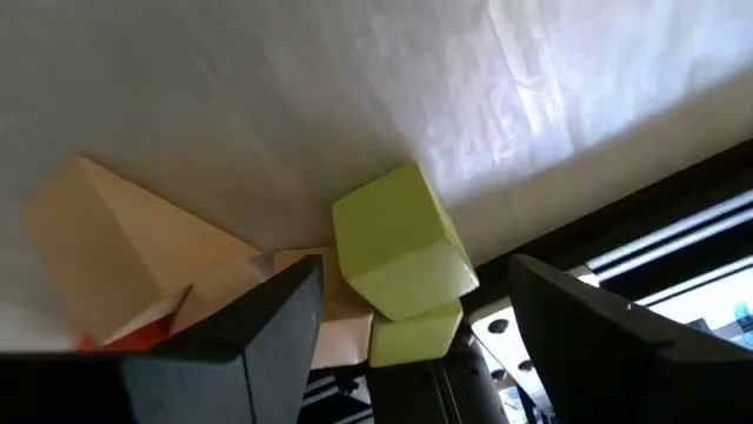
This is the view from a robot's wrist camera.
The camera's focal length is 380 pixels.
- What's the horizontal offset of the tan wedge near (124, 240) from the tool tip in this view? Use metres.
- Left 0.076 m.
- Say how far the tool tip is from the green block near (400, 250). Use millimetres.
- 13 mm.
